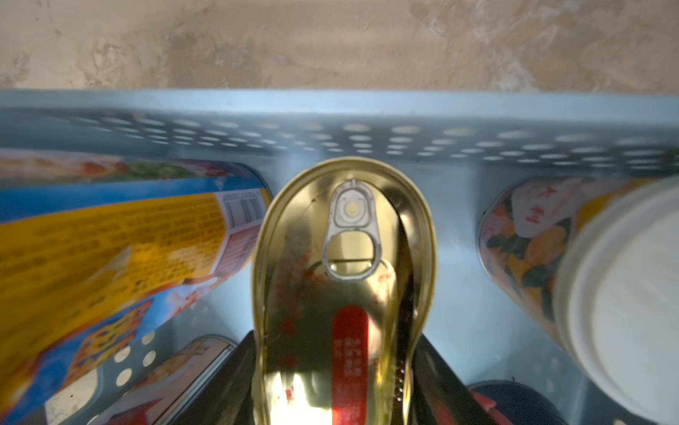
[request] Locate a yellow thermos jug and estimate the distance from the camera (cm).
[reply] No yellow thermos jug in view, so I can't say.
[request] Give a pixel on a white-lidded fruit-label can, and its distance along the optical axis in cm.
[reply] 587,276, 6.5 centimetres
